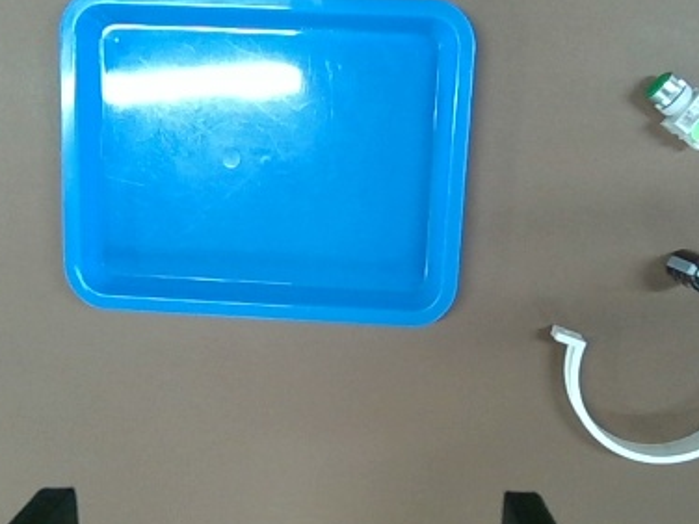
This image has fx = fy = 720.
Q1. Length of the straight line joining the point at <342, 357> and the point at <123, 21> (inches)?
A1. approximately 13.4 inches

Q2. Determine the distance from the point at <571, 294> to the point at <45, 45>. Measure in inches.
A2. approximately 19.6 inches

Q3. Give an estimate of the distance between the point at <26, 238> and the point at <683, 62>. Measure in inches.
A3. approximately 22.8 inches

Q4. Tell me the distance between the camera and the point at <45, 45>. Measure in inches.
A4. approximately 23.7 inches

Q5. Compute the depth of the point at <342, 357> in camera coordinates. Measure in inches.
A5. approximately 25.4 inches

